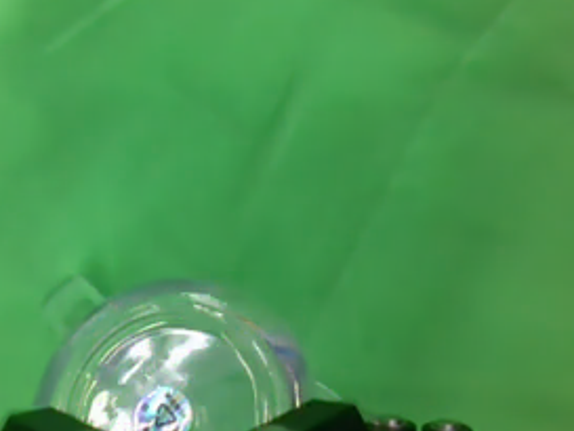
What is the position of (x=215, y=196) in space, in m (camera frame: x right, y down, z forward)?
(-0.026, -0.007, 0.349)

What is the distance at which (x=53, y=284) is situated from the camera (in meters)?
0.33

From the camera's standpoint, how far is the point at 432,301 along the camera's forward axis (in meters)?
0.40

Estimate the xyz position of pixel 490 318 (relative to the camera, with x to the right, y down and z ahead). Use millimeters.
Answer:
(85, 43, 416)

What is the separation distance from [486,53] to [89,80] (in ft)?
0.52

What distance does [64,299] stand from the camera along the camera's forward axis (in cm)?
33.4

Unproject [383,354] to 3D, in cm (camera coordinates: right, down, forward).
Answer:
(3.9, 5.6, 39.7)

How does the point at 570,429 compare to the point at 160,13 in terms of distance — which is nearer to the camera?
the point at 160,13

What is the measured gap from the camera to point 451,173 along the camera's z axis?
389 mm

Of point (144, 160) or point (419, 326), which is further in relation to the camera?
point (419, 326)

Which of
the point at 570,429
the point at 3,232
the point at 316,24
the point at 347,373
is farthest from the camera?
the point at 570,429

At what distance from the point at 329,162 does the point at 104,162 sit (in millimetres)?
88

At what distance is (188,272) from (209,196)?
3.0 centimetres

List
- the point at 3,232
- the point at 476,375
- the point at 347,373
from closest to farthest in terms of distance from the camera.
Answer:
the point at 3,232
the point at 347,373
the point at 476,375

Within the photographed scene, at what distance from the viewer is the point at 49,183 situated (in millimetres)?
321

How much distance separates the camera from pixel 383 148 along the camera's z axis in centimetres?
37.3

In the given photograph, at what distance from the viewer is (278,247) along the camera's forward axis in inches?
14.37

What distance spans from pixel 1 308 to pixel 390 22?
177 mm

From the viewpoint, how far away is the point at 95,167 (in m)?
0.33

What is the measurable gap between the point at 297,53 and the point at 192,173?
0.193 ft

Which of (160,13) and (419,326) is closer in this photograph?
(160,13)

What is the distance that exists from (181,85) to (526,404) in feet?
0.71

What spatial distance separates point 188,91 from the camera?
1.095ft
